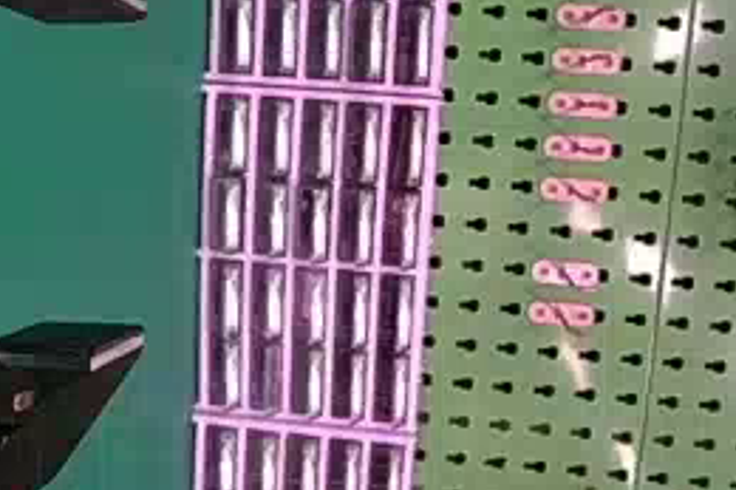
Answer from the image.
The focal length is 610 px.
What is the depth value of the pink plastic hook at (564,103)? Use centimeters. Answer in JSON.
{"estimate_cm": 70.6}
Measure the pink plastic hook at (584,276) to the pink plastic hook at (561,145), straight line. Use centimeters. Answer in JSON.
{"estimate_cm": 15.7}
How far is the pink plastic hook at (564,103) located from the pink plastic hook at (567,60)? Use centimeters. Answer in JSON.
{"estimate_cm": 4.8}
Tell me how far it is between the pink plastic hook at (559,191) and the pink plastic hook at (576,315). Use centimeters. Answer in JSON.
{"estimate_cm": 15.1}
